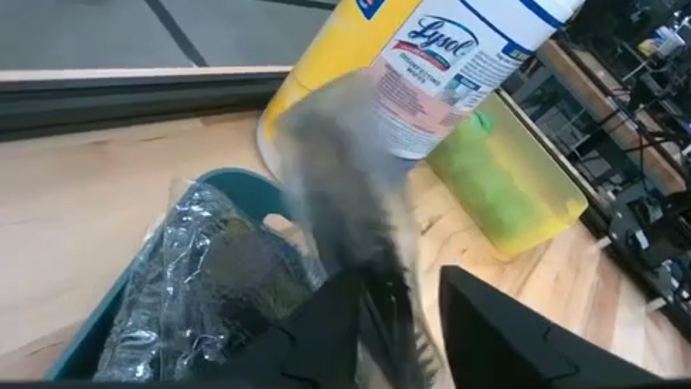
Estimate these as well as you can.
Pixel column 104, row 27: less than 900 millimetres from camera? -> no
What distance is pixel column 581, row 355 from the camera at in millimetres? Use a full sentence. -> The z-distance from the camera to pixel column 581, row 355 is 62 millimetres.
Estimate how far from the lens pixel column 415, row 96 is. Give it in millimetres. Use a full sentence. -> Pixel column 415, row 96 is at a depth of 253 millimetres.
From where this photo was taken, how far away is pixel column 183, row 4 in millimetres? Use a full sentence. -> Seen from the camera, pixel column 183, row 4 lies at a depth of 1994 millimetres.
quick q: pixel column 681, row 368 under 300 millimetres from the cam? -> no
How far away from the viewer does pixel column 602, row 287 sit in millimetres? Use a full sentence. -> From the look of it, pixel column 602, row 287 is 551 millimetres from the camera.
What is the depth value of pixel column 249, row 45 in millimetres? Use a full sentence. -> From the look of it, pixel column 249, row 45 is 2105 millimetres from the camera.
